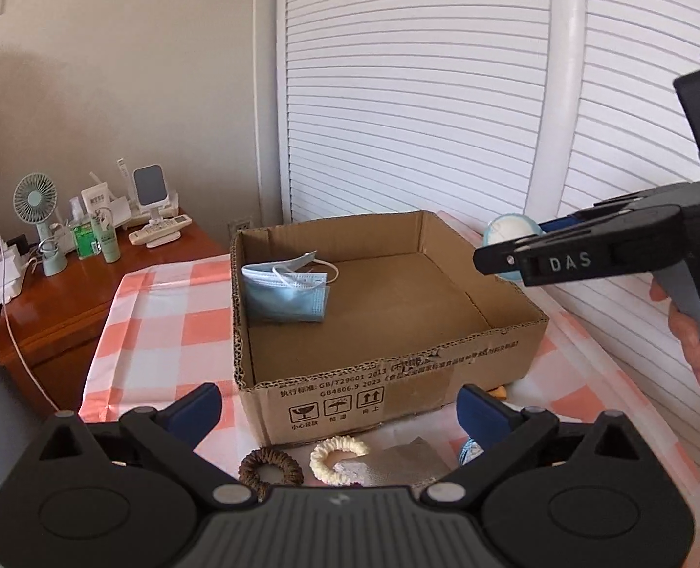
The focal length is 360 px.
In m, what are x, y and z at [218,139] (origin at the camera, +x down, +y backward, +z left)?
(-0.404, -0.910, 0.360)

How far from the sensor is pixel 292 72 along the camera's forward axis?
85.0cm

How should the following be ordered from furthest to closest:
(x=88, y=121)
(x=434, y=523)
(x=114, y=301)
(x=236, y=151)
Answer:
(x=236, y=151)
(x=88, y=121)
(x=114, y=301)
(x=434, y=523)

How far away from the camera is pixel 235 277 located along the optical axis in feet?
1.087

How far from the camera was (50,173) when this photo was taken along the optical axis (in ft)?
2.054

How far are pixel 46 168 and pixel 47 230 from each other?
217 millimetres

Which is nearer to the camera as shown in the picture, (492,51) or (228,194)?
(492,51)

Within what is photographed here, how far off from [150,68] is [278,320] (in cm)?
79.0

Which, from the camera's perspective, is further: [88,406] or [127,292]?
[127,292]

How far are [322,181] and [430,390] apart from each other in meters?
0.751

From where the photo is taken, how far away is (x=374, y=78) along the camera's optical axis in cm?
65.9

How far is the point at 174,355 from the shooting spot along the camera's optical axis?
34.0cm

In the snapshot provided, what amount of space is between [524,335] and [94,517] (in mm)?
299

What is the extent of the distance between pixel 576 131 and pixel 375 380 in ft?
1.354

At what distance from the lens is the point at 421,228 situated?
1.597ft

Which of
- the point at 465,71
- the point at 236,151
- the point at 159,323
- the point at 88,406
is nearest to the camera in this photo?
the point at 88,406

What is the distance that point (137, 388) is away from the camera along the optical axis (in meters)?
0.296

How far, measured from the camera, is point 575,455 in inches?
2.48

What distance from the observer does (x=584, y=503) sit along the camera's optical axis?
47 millimetres

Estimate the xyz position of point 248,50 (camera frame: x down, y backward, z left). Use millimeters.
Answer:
(-651, -828, 272)

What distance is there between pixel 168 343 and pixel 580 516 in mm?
389

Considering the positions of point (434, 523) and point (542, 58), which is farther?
point (542, 58)

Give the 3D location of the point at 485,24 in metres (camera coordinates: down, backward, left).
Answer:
(-0.409, -0.436, -0.214)
